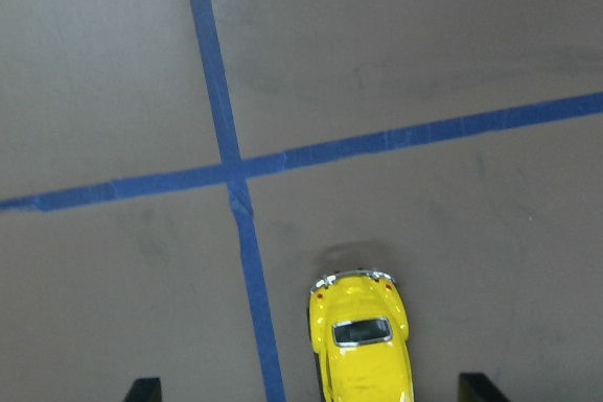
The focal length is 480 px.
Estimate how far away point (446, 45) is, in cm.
23.3
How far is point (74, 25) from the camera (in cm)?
24.2
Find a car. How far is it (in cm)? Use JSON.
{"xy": [357, 321], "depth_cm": 22.6}
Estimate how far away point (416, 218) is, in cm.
24.4
